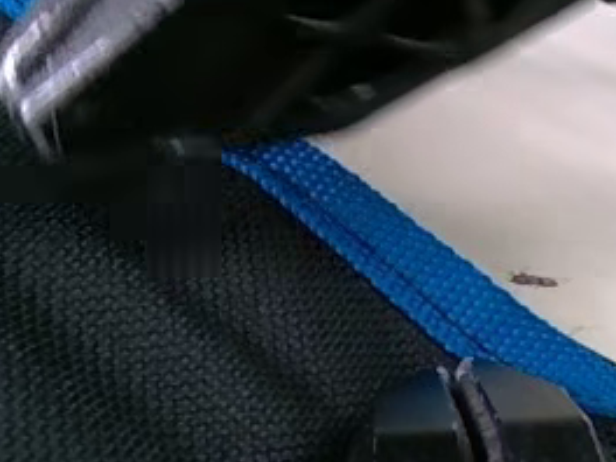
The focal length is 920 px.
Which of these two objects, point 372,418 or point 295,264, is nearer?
point 372,418

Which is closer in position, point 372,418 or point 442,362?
point 372,418

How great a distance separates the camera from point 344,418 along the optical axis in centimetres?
9.2

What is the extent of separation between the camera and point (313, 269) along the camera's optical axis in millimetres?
106

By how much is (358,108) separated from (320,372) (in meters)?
0.03

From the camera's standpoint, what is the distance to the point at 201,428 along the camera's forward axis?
3.36 inches

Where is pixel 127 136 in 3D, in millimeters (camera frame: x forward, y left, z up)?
(92, 17, 9)

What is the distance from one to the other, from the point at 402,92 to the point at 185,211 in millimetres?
28

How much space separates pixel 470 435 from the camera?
3.08 inches

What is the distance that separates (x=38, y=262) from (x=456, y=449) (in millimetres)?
46

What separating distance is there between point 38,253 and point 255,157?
1.26 inches

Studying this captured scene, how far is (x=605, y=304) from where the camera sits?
13.1cm

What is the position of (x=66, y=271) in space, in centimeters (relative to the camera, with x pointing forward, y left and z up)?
(9.4, 2.4, -0.4)

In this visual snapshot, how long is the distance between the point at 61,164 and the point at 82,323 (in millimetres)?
16

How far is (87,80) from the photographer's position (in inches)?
3.32

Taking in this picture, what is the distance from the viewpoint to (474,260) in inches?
5.12

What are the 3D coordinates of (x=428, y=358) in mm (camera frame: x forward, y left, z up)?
(102, -14, -14)

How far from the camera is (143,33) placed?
0.08m

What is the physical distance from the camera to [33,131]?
3.54 inches
